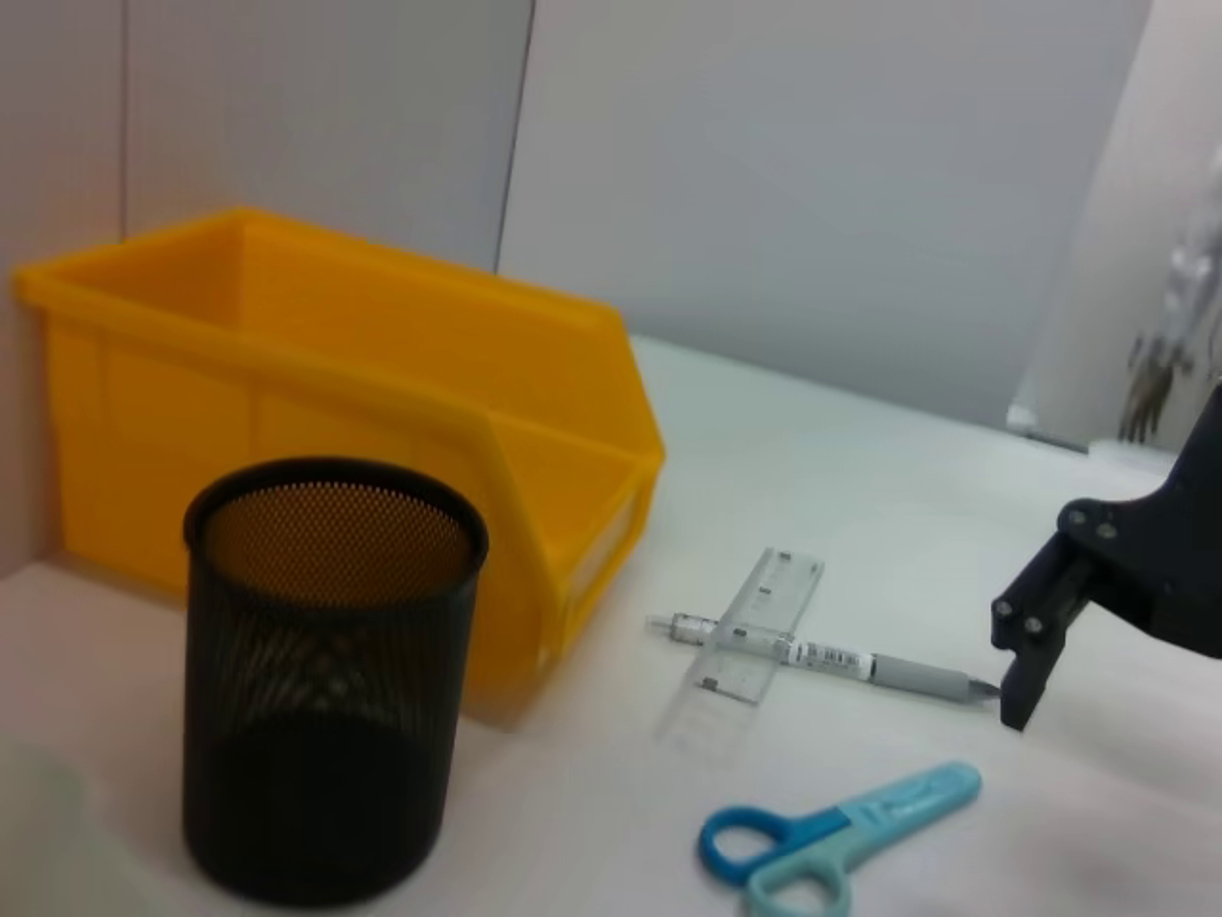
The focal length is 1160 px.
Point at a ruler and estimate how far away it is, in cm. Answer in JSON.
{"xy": [755, 621], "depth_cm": 49.9}
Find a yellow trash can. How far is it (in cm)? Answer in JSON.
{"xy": [382, 421], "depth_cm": 38.9}
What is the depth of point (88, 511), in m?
0.455
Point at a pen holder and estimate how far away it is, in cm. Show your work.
Pixel: (335, 688)
Edge pixels: (186, 681), (463, 684)
Size in the image = sqrt((463 - 186)^2 + (684 - 681)^2) = 277 px
True size: about 7.6 cm
Distance = focal length * true size / size in the image = 1160 * 7.6 / 277 = 31.8 cm
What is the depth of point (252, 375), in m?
0.399
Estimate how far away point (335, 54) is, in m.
0.571
